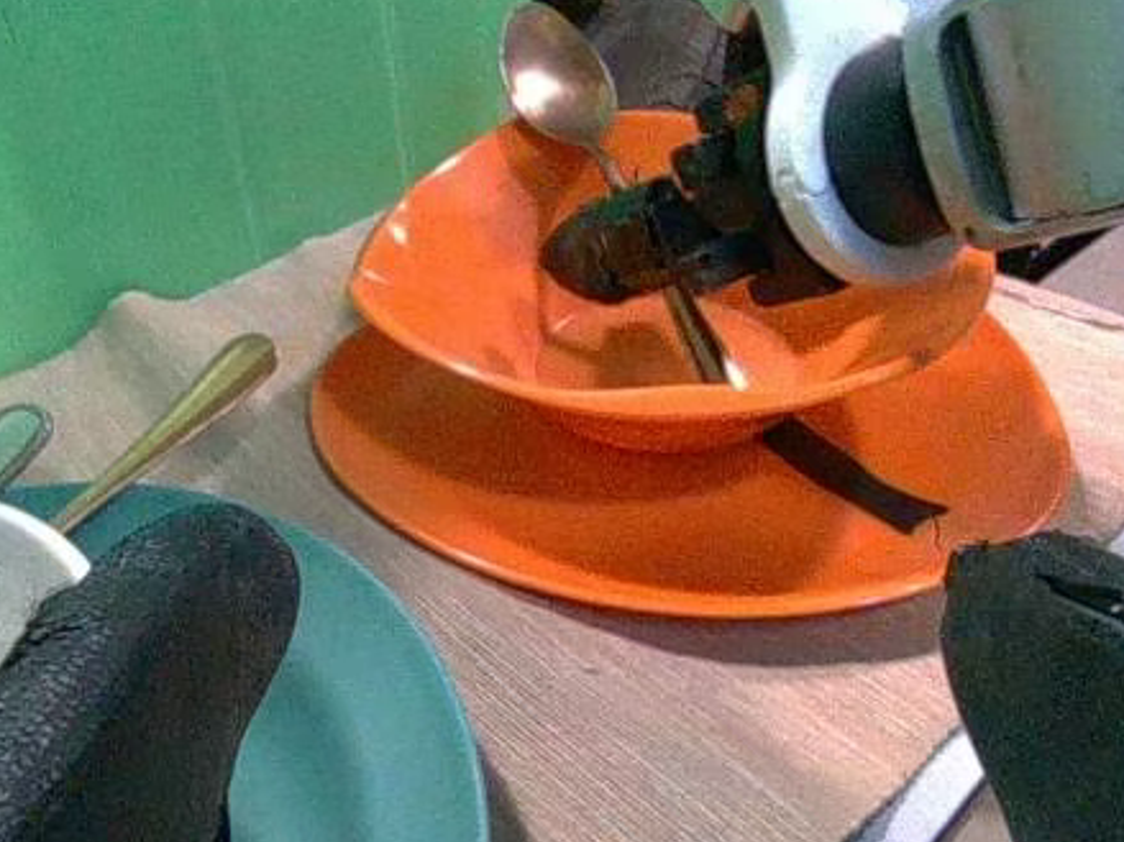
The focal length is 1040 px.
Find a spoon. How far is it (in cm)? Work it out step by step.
Position in the image: (247, 359)
Edges: (93, 512), (267, 339)
Apparent span = √((267 − 93)² + (512 − 339)²) = 245 px
Real span ≈ 6.3 cm
Depth = focal length × real span / apparent span = 1040 × 6.3 / 245 = 26.7 cm
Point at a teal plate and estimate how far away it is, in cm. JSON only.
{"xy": [359, 817], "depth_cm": 20.3}
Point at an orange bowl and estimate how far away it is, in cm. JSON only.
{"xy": [451, 280], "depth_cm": 32.2}
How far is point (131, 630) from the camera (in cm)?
7.4
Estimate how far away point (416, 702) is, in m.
0.212
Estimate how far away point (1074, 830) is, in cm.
7.8
